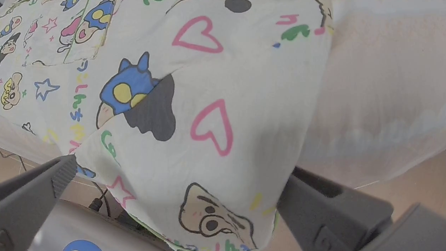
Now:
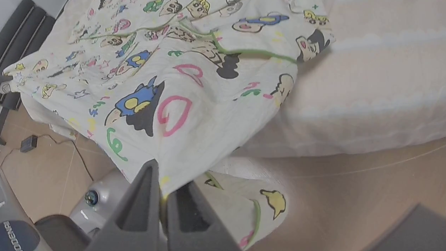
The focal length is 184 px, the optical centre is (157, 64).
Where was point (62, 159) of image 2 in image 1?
[9, 175]
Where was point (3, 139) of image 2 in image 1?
out of view
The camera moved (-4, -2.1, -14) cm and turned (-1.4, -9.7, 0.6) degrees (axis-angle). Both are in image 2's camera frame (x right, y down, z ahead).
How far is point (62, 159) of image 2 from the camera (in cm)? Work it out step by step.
Same point in image 1: (9, 175)
Lens distortion: too large to triangulate
Estimated depth ≈ 91.6 cm
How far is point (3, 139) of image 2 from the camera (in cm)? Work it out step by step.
Same point in image 1: out of view, so can't triangulate
Estimated depth ≈ 150.9 cm
